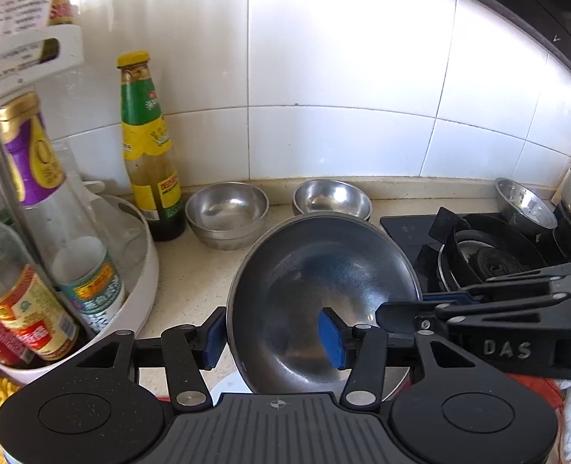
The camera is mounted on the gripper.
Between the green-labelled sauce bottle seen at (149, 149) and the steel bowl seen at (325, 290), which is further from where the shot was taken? The green-labelled sauce bottle.
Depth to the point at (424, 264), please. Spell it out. Thirty-nine centimetres.
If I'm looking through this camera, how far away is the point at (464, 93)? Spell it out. Forty centimetres.
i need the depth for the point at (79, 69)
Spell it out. Twenty-seven centimetres.
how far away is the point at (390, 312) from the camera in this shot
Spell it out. Fifteen centimetres.
